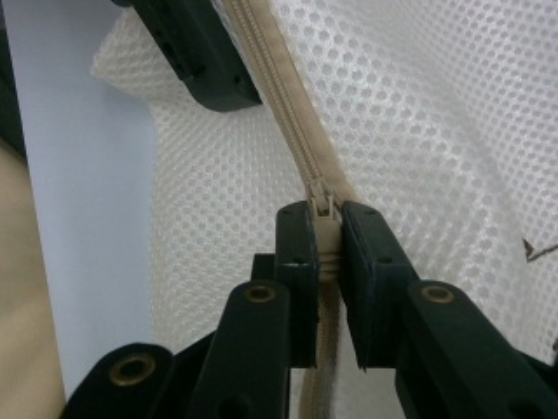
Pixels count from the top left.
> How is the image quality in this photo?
The photo is a little soft and grainy, but the main items are easy to make out.
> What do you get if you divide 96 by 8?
Dividing 96 by 8 gives 12.
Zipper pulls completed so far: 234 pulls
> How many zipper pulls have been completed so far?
234 zipper pulls have been completed so far.
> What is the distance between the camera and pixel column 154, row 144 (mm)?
Somewhere near 161 millimeters.
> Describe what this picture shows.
A black gripper is closed around a beige zipper on a piece of white mesh fabric, with another black device partly visible at the top.
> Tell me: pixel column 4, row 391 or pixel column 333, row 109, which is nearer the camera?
Pixel column 333, row 109, it seems.
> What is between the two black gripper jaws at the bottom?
Part of the beige zipper
